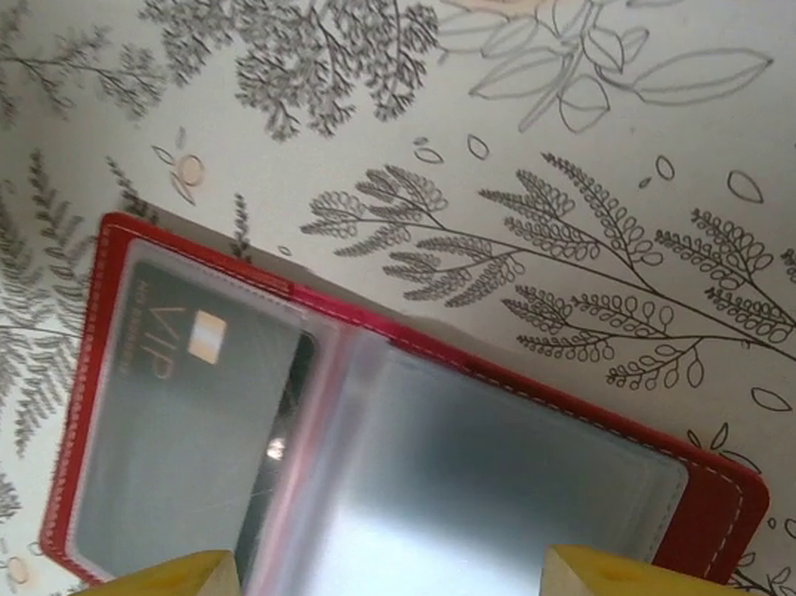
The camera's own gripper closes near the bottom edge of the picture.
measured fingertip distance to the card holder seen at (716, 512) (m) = 0.06
